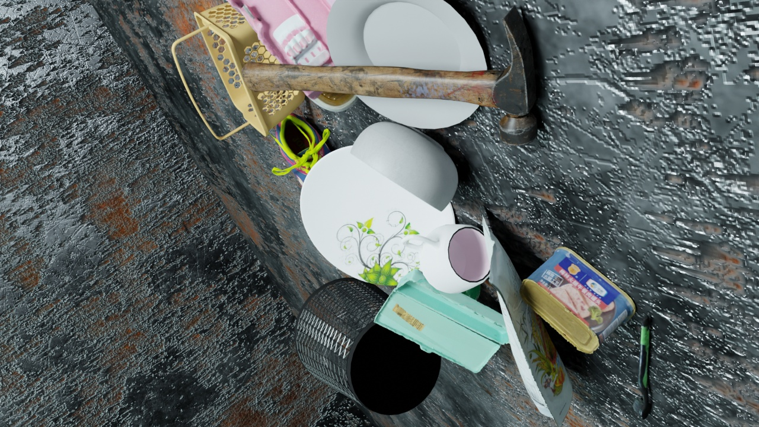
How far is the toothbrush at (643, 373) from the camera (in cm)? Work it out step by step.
Opposite edges: (645, 318), (644, 419)
True span parallel to the image plane ≈ 10.8 cm
Apparent span = sqrt((645 - 644)^2 + (419 - 318)^2) = 101 px
Focal length ≈ 540 px
Distance = focal length * true span / apparent span = 540 * 10.8 / 101 = 57.7 cm
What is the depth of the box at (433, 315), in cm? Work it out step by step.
Opposite edges: (389, 294), (497, 350)
True span parallel to the image plane ≈ 17.8 cm
Apparent span = sqrt((497 - 389)^2 + (350 - 294)^2) = 122 px
Distance = focal length * true span / apparent span = 540 * 17.8 / 122 = 78.8 cm
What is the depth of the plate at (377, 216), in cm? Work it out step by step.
Opposite edges: (300, 190), (418, 260)
True span parallel to the image plane ≈ 19.7 cm
Apparent span = sqrt((418 - 300)^2 + (260 - 190)^2) = 137 px
Distance = focal length * true span / apparent span = 540 * 19.7 / 137 = 77.6 cm
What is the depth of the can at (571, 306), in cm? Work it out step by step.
Opposite edges: (539, 266), (612, 331)
True span parallel to the image plane ≈ 10.2 cm
Apparent span = sqrt((612 - 539)^2 + (331 - 266)^2) = 98 px
Distance = focal length * true span / apparent span = 540 * 10.2 / 98 = 56.2 cm
